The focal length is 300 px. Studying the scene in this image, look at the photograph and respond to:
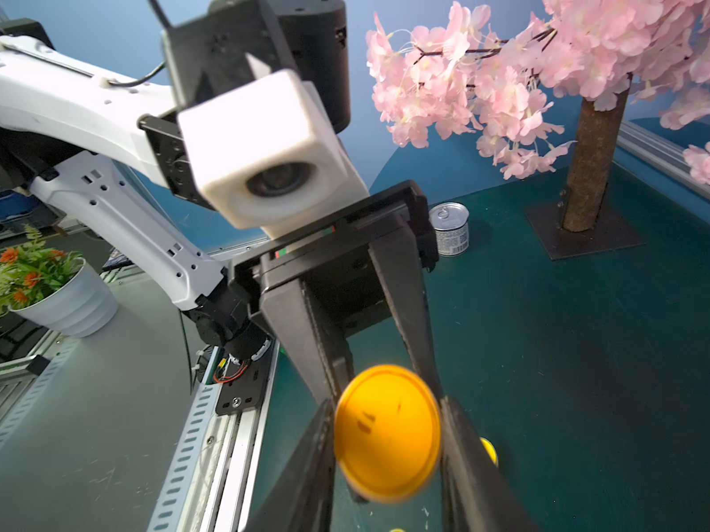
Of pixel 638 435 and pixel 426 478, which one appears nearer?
pixel 426 478

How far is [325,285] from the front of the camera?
151mm

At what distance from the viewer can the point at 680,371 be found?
0.32 metres

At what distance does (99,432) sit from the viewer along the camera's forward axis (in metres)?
0.53

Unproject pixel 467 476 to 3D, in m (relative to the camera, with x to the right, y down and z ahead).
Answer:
(0.025, 0.043, 0.066)

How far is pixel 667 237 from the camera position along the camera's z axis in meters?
0.43

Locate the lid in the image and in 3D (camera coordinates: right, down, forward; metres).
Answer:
(386,432), at (0.010, 0.044, 0.087)

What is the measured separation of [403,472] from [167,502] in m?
0.47

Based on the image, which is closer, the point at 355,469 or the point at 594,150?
the point at 355,469

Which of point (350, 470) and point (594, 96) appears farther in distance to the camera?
point (594, 96)

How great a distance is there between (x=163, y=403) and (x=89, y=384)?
19.7 centimetres

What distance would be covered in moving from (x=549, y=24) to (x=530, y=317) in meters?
0.34

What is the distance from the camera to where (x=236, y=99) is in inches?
2.65

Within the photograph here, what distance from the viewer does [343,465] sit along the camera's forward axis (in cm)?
8.8

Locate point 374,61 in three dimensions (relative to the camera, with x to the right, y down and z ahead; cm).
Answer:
(2.4, -22.1, 33.3)

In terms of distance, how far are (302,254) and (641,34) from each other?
39.1 centimetres

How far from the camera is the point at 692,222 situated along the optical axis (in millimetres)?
434

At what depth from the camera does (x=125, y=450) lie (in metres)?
0.49
